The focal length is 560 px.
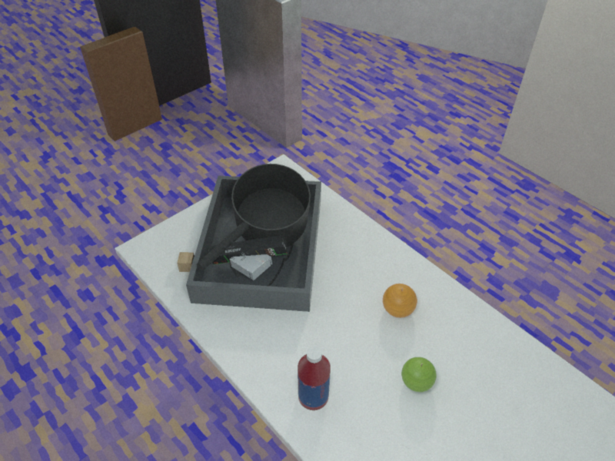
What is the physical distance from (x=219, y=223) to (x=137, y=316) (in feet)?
2.411

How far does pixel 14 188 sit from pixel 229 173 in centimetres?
98.8

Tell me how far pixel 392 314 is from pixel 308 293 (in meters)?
0.209

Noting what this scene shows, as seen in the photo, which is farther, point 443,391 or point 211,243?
point 211,243

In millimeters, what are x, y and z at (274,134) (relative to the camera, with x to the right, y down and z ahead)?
(-164, -482, 2815)

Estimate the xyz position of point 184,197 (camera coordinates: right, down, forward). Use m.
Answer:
(-0.563, -0.153, 2.553)

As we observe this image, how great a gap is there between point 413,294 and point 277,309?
1.105 ft

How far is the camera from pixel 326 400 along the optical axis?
1.206 m

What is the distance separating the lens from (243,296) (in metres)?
1.363

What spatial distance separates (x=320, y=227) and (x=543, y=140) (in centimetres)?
146.2

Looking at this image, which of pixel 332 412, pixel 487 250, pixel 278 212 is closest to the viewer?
pixel 332 412

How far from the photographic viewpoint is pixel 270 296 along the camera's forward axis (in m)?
1.354

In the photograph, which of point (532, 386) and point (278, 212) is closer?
point (532, 386)

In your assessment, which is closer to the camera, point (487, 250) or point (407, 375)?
point (407, 375)

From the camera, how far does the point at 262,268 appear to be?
4.604ft

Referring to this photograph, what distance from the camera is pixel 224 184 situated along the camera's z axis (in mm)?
1624

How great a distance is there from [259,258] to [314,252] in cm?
13.9

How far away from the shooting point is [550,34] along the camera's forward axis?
2.269 m

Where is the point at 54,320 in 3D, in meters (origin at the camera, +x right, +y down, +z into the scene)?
(-0.949, 0.335, 2.095)

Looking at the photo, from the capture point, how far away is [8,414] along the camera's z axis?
1.841 m

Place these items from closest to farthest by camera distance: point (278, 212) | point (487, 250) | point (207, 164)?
point (278, 212)
point (487, 250)
point (207, 164)

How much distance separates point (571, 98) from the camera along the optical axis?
7.662ft

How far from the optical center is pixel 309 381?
1118mm
